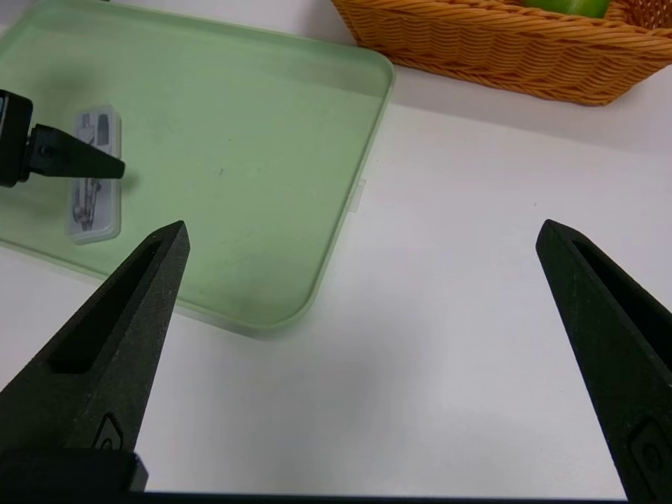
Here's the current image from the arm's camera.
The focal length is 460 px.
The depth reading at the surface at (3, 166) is 26 cm.
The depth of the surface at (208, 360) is 29 cm.
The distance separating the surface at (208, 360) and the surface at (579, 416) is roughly 23 cm.
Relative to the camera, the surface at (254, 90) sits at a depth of 41 cm.
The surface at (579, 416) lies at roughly 27 cm from the camera.
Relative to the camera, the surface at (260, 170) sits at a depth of 36 cm.
